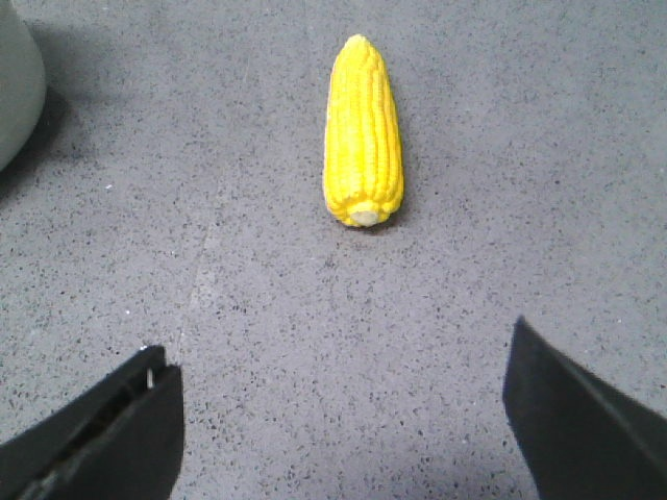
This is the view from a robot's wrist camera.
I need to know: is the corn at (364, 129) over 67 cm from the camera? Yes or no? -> No
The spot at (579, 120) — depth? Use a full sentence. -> The image puts the spot at (579, 120) at a depth of 38.9 cm.
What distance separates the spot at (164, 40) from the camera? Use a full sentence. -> The estimated depth of the spot at (164, 40) from the camera is 47.0 cm.
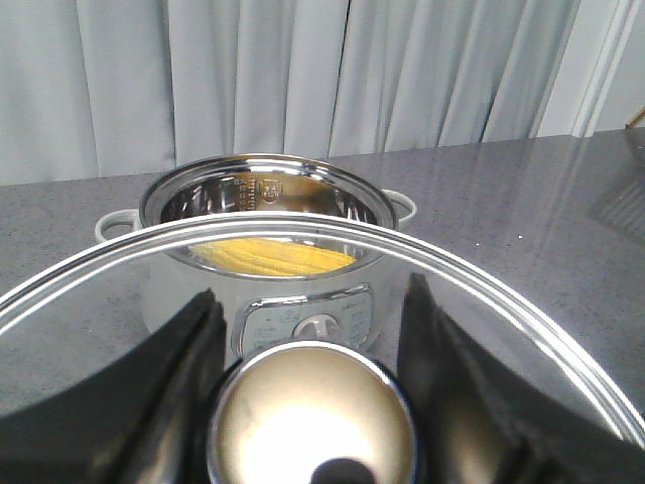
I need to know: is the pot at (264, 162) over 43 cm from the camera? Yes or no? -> Yes
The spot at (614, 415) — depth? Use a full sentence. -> The image puts the spot at (614, 415) at a depth of 16.3 cm.
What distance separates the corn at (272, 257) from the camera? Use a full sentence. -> The estimated depth of the corn at (272, 257) from the camera is 48.2 cm.
